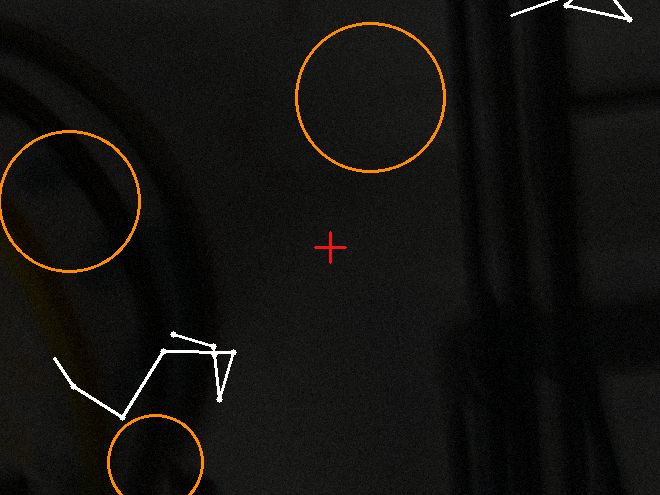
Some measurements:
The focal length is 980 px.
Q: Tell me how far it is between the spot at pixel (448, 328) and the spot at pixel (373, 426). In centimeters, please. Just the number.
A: 3.2
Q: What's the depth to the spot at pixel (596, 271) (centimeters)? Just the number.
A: 24.1
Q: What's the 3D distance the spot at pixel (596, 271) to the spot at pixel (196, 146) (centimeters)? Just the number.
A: 9.9
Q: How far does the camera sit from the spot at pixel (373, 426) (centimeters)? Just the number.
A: 25.3
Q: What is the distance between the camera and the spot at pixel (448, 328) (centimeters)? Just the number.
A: 24.6
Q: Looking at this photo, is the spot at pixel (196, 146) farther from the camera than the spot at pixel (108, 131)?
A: Yes.
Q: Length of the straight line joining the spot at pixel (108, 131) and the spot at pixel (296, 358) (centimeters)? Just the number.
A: 10.7
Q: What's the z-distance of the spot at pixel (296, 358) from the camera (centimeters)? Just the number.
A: 25.1
